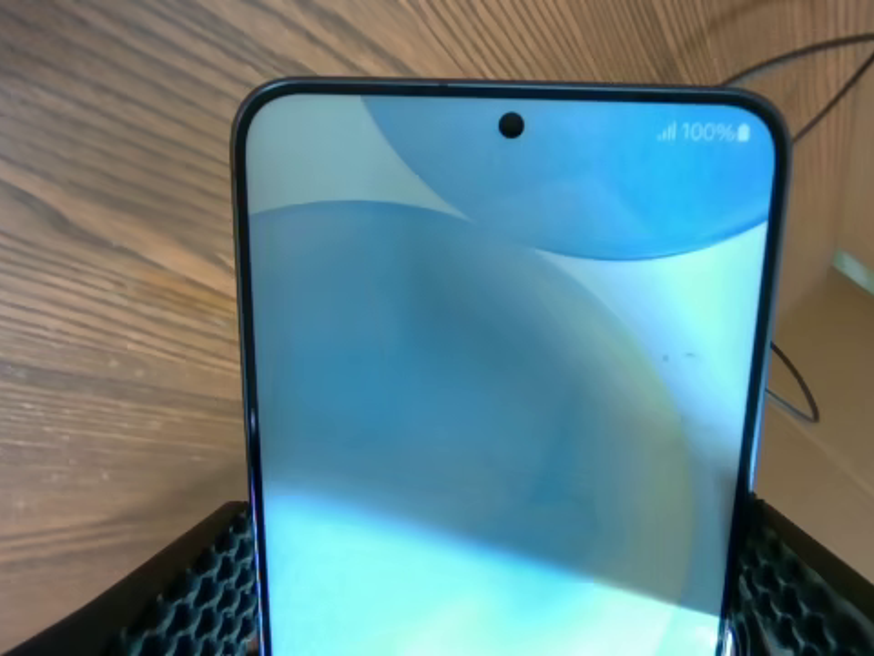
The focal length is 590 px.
> Before grasping the phone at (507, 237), what lateral and vertical alignment move is needed, in inches?
right 0.2 inches; up 1.9 inches
> How far is the phone from where the picture was taken, in inches?
3.2 inches
